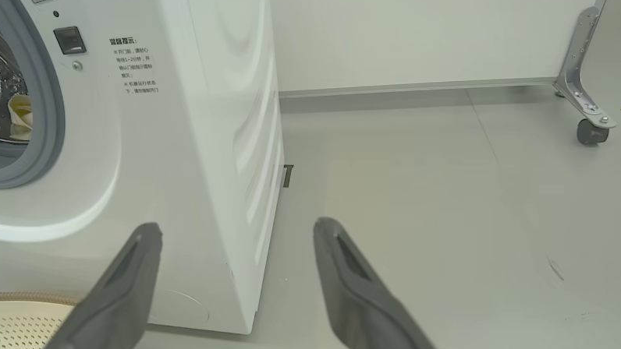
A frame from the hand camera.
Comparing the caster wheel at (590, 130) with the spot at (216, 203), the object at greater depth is the caster wheel at (590, 130).
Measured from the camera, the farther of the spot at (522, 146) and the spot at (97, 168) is the spot at (522, 146).
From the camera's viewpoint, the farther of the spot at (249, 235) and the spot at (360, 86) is the spot at (360, 86).
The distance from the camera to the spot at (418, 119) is 99.7 cm.
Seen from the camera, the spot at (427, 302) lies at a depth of 60.9 cm.
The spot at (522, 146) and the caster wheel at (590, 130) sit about 12.2 cm from each other.
